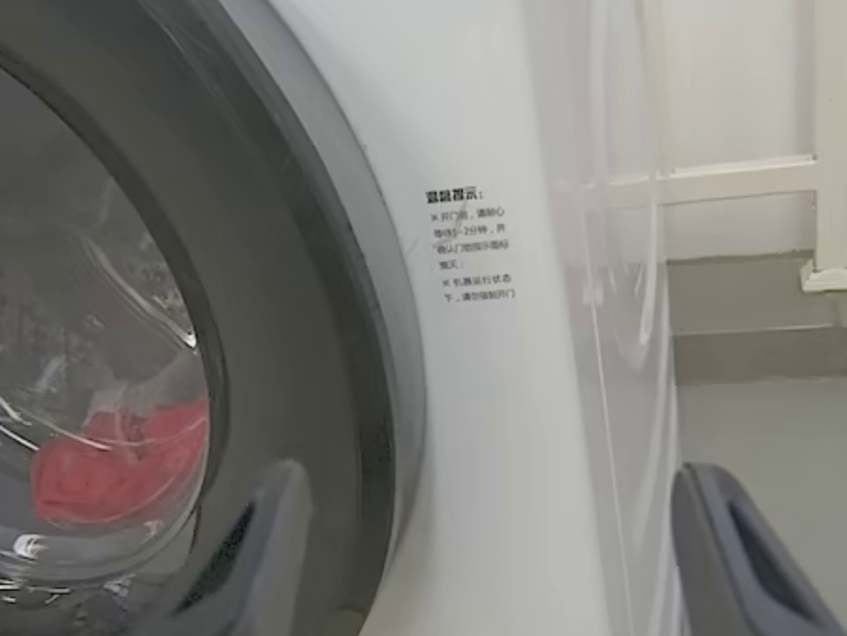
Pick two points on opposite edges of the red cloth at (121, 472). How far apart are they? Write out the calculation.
Real size ≈ 6.3 cm
Opposite edges: (115, 410), (127, 519)
Size in pixels = sqrt((127 - 115)^2 + (519 - 410)^2) = 110 px
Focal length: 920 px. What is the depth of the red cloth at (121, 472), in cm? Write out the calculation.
Distance = focal length * real size / size in pixels = 920 * 6.3 / 110 = 52.7 cm
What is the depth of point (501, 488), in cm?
38.3
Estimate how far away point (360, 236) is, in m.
0.316
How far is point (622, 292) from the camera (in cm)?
44.2
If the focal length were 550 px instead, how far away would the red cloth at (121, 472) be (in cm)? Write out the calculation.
Distance = focal length * real size / size in pixels = 550 * 6.3 / 110 = 31.5 cm
